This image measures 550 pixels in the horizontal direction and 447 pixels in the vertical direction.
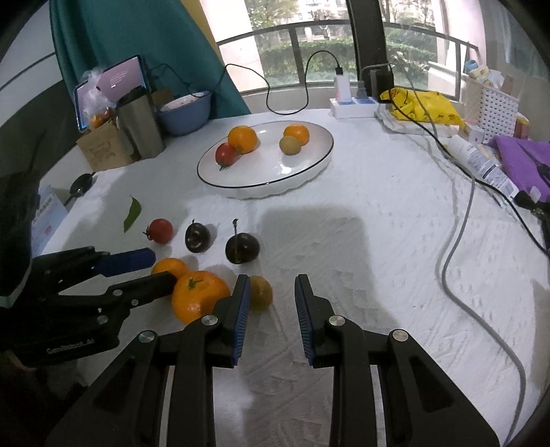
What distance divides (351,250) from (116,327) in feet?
0.57

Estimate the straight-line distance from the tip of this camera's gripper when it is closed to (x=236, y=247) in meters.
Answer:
0.05

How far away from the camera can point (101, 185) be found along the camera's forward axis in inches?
15.81

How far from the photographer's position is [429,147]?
9.27 inches

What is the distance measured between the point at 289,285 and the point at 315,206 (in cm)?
8.5

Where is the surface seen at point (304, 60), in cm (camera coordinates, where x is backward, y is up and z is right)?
(-143.2, 144.4, 28.6)

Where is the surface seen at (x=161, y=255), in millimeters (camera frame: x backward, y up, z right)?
(-201, -33, -117)

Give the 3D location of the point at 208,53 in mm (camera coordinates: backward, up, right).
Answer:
(-340, 382, -140)

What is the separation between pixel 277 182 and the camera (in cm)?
19.4

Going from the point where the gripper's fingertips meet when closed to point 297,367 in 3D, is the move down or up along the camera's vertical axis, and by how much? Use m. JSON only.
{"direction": "down", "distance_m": 0.053}

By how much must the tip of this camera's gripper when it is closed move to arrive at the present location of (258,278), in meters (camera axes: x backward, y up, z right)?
(-0.013, 0.000, -0.010)

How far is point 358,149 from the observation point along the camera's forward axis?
0.26 m

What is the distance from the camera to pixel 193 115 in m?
0.42

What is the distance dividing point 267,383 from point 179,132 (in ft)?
1.72

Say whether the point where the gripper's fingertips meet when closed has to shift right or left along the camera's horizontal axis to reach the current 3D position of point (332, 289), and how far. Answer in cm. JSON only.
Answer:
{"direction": "right", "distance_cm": 4.2}

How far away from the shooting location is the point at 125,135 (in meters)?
0.36

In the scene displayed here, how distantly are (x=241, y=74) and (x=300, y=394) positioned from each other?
7.485ft

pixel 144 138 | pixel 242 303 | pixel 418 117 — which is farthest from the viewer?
pixel 144 138

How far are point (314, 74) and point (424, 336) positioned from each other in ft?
6.69

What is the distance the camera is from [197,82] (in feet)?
1.45

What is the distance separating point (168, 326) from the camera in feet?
0.47

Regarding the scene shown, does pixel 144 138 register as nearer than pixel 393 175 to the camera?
No

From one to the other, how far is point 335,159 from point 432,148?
16.3cm

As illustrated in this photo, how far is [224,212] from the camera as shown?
22.7cm

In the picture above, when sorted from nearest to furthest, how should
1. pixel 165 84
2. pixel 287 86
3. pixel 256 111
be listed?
1. pixel 165 84
2. pixel 287 86
3. pixel 256 111

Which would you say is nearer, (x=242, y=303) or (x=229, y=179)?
(x=242, y=303)
